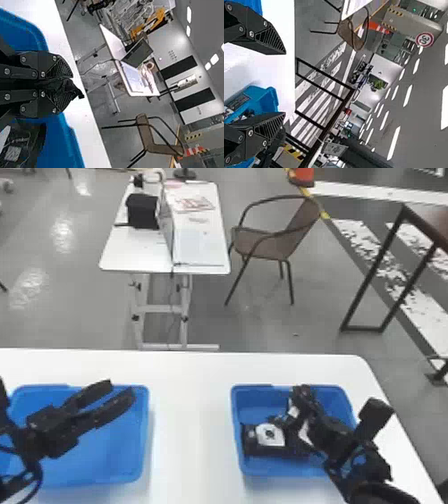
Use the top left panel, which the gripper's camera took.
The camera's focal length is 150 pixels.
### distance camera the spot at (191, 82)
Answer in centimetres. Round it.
Depth: 808cm.

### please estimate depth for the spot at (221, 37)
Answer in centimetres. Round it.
The camera is 447cm from the spot at (221, 37).

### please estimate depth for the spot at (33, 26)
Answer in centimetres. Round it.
Close to 29cm.

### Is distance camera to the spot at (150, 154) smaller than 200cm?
No.

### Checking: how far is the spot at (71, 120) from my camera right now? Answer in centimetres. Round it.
That's 37cm.

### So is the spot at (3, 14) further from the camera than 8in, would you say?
Yes.

